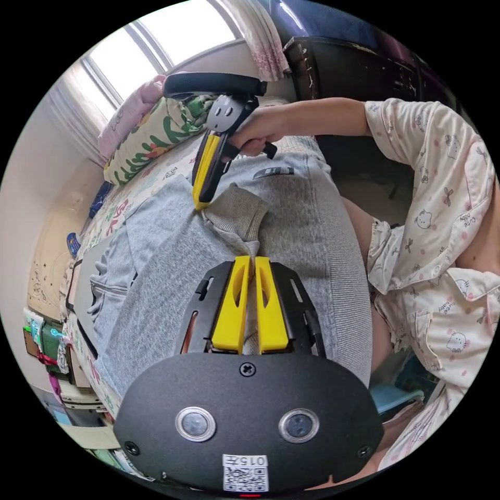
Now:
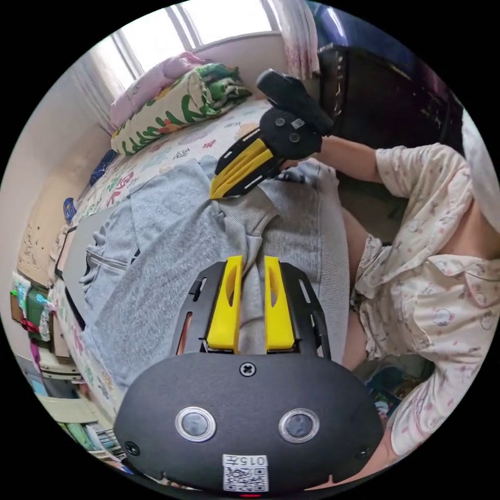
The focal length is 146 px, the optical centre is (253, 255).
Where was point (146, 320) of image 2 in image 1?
[149, 344]
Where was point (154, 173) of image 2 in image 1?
[146, 196]
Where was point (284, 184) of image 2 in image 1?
[273, 179]
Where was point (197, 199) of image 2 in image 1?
[187, 212]
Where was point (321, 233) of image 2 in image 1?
[322, 221]
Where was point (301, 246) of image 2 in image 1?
[301, 238]
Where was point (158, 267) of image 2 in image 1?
[154, 286]
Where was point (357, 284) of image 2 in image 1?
[369, 274]
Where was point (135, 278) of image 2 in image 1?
[134, 301]
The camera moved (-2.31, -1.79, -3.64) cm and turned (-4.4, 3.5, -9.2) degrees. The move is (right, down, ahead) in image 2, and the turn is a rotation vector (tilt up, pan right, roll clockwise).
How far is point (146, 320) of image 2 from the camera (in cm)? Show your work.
Same point in image 1: (149, 344)
Lens distortion: too large to triangulate
Estimated depth ≈ 30.4 cm
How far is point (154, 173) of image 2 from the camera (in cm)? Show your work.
Same point in image 1: (146, 196)
Lens distortion: too large to triangulate
Estimated depth ≈ 60.0 cm
